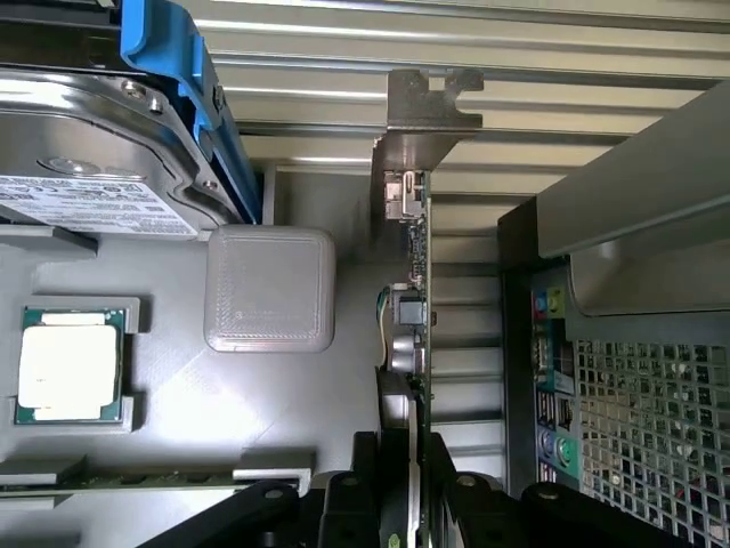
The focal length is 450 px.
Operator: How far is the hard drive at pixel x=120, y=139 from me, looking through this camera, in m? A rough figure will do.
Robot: 0.11 metres, roughly.
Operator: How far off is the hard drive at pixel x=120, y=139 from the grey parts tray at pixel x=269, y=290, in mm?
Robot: Roughly 54 millimetres.
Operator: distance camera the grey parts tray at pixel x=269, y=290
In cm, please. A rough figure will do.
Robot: Maybe 10 centimetres.
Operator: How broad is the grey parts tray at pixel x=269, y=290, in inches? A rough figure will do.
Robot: My estimate is 1 inch.
